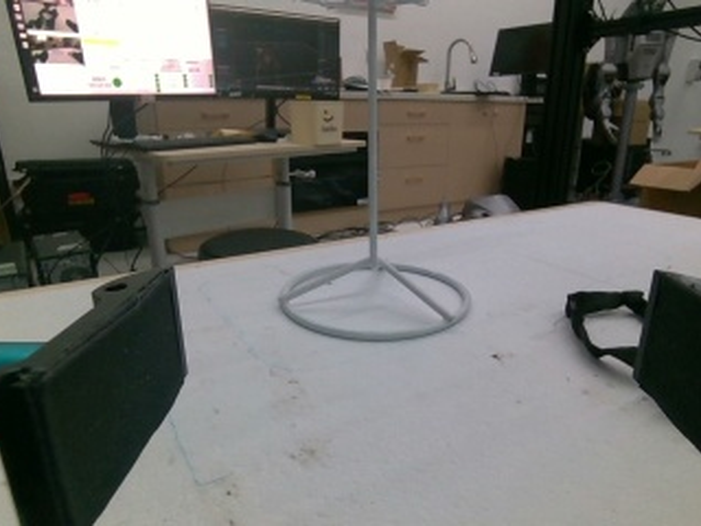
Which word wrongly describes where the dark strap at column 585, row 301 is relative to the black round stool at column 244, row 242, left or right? left
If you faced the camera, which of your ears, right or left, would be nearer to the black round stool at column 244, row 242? right
